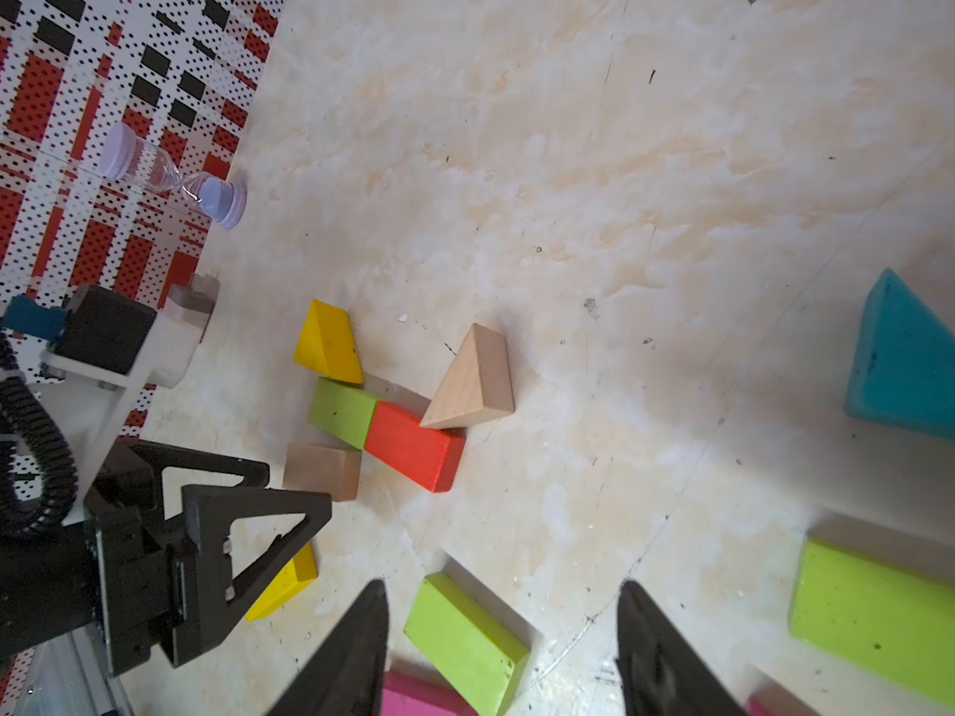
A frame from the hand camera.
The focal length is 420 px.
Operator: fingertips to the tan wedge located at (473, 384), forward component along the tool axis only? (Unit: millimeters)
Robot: I'd say 114 mm.
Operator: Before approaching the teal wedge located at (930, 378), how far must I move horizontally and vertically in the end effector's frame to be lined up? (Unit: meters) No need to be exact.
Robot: Go 0.12 m right and 0.03 m up.
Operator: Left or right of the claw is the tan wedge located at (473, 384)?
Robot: Hmm, left.
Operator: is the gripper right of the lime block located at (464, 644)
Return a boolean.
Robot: True
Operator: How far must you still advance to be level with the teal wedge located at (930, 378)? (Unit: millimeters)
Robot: Something like 43 mm.
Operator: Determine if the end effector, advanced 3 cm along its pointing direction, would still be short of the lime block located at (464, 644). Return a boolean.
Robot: True
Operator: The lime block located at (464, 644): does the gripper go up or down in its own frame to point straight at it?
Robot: The gripper should go down.
